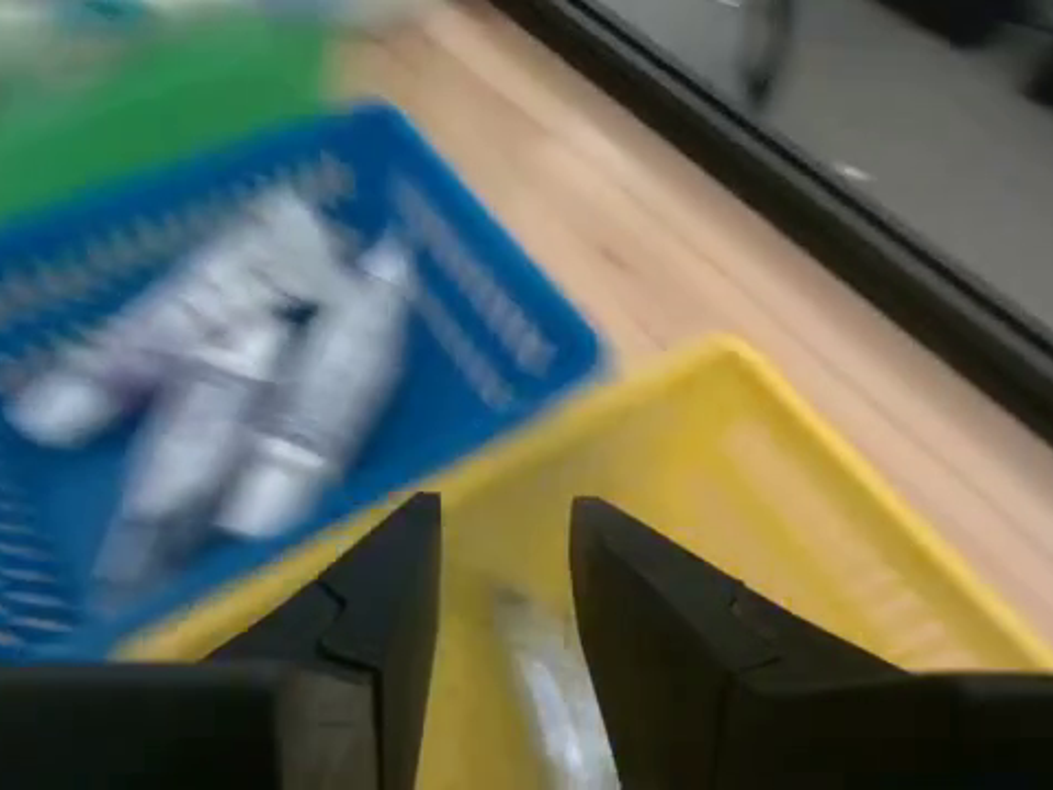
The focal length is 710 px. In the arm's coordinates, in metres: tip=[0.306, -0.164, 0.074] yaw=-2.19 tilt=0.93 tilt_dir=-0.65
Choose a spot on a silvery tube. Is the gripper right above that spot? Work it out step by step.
Silvery tube: pixel (549, 672)
Spot straight below the gripper: (479, 652)
Offset right in the image ≈ 0.015 m
Offset up in the image ≈ -0.008 m
Image right, in the arm's axes = (cos(yaw), sin(yaw)) = (cos(-2.19), sin(-2.19)) = (-0.580, -0.814)
Image up, in the arm's axes = (-sin(yaw), cos(yaw)) = (0.814, -0.580)
Move = offset right × image right + offset up × image up = 0.015 × (-0.580, -0.814) + (-0.008) × (0.814, -0.580) = (-0.015, -0.008) m
Goal = tip + move = (0.306, -0.164) + (-0.015, -0.008) = (0.291, -0.172) m
Length of the move = √((-0.015)² + (-0.008)²) = 0.017 m
Lined up (within 0.02 m)? 0.017 < 0.02, so yes
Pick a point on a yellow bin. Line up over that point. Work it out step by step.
Yellow bin: pixel (810, 505)
Spot straight below the gripper: (479, 652)
Offset right in the image ≈ 0.074 m
Offset up in the image ≈ 0.025 m
Image right, in the arm's axes = (cos(yaw), sin(yaw)) = (cos(-2.19), sin(-2.19)) = (-0.580, -0.814)
Image up, in the arm's axes = (-sin(yaw), cos(yaw)) = (0.814, -0.580)
Move = offset right × image right + offset up × image up = 0.074 × (-0.580, -0.814) + 0.025 × (0.814, -0.580) = (-0.023, -0.075) m
Goal = tip + move = (0.306, -0.164) + (-0.023, -0.075) = (0.283, -0.239) m
Length of the move = √((-0.023)² + (-0.075)²) = 0.078 m
Lined up to begin with (within 0.02 m)? 0.078 ≥ 0.02, so no
